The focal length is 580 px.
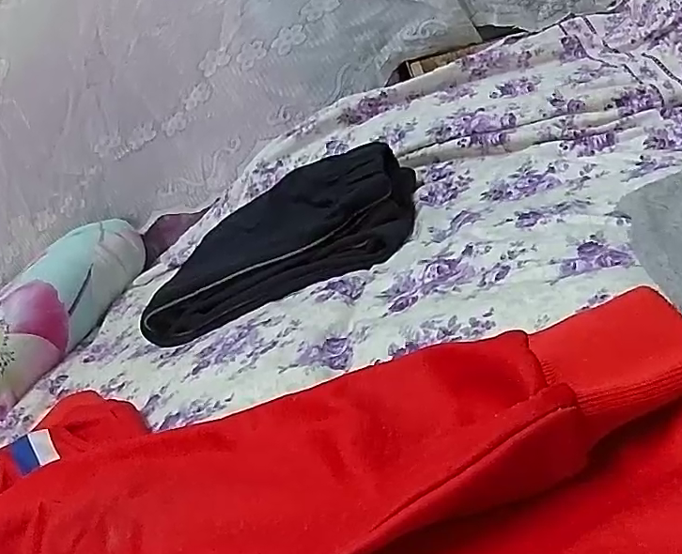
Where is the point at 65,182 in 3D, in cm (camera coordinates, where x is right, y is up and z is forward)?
(-46.2, 18.4, 89.4)

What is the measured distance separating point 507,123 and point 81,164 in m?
0.667

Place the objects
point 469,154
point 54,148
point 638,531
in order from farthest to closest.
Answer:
1. point 54,148
2. point 469,154
3. point 638,531

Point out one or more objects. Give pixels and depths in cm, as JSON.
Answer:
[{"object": "red legs", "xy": [403, 528], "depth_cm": 14.2}]

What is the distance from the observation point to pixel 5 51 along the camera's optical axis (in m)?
0.811

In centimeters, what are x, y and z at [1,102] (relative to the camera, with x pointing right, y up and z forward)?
(-57.6, 33.6, 84.0)

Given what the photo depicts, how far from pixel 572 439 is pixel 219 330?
0.374m

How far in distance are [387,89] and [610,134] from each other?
0.314 metres

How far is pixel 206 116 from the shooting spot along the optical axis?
32.84 inches

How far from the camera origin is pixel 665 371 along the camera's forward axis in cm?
14.7

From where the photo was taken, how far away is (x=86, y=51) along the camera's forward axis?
812 mm

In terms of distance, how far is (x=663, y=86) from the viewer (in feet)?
1.728

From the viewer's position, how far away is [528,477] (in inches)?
5.80

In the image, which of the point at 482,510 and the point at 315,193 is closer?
the point at 482,510

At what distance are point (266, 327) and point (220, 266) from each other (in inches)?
6.11

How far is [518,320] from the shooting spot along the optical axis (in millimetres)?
267

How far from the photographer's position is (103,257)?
812 mm

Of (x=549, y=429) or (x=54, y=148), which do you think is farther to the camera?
(x=54, y=148)
